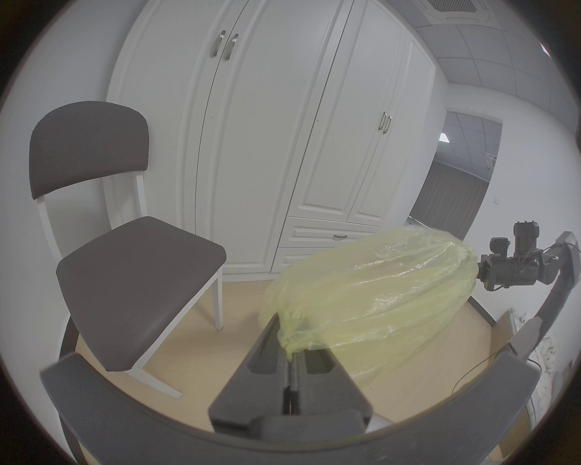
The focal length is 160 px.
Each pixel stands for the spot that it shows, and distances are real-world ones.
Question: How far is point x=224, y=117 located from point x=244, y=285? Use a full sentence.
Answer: The actual distance between point x=224, y=117 and point x=244, y=285 is close to 32.1 inches.

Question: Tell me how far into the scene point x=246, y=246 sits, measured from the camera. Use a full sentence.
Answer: As far as I can tell, point x=246, y=246 is 29.4 inches from the camera.

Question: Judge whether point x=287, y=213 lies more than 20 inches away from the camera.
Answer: yes

